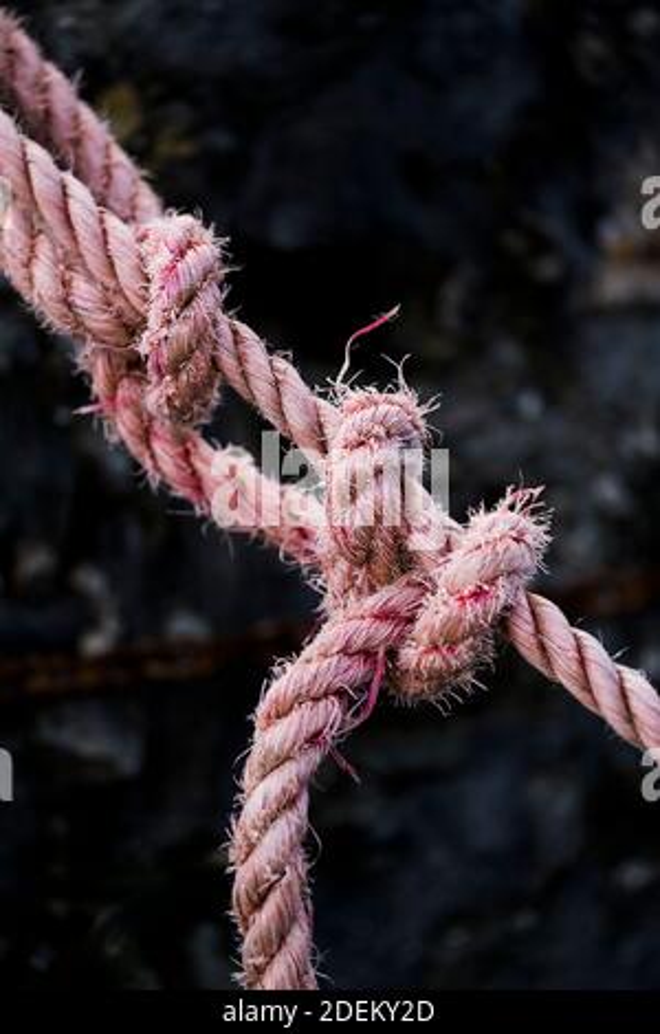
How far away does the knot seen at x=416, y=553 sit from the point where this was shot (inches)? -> Approximately 23.0 in
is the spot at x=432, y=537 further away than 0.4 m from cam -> Yes
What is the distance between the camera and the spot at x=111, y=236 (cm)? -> Approximately 61.5 cm
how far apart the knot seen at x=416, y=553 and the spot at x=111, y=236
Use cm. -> Approximately 12.8 cm
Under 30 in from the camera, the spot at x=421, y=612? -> Yes
